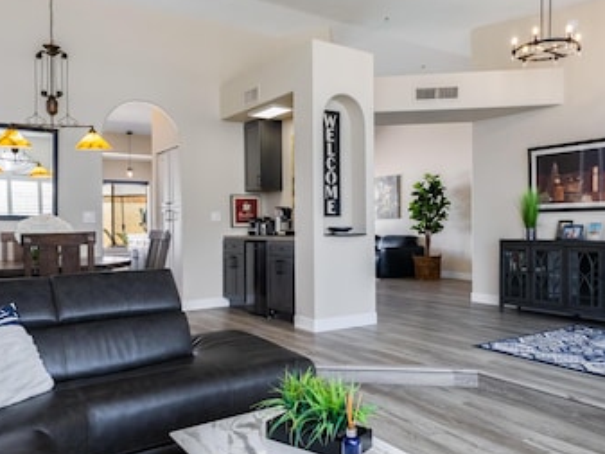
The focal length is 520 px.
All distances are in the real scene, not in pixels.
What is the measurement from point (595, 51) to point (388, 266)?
5.21m

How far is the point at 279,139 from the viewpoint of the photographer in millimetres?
6801

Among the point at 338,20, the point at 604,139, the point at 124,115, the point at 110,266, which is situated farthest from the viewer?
the point at 124,115

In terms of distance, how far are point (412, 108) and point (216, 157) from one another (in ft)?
8.16

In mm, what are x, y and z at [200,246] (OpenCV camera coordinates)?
(-1242, 246, 6526)

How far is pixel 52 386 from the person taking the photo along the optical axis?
2.34 m

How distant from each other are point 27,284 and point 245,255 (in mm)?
3536

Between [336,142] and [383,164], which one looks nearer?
[336,142]

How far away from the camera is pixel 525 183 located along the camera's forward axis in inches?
244

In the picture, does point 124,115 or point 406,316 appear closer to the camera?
point 406,316

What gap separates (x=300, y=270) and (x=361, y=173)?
121 cm

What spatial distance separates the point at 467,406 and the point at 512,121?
4.27 metres

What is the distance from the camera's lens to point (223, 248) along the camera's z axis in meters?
6.64

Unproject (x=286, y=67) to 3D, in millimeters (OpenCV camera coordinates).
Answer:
(-154, -1658, 5466)

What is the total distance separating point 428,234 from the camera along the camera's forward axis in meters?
9.35

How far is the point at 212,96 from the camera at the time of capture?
661 centimetres

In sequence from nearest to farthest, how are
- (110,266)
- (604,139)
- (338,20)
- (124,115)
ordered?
(110,266) → (604,139) → (338,20) → (124,115)

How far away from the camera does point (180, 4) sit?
6.21 m

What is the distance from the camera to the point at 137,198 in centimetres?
1339

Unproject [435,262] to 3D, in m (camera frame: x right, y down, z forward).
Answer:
(2.43, 0.65, 9.35)

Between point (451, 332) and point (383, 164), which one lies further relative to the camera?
point (383, 164)

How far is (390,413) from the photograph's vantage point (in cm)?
309

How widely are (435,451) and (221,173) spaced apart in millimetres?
4808
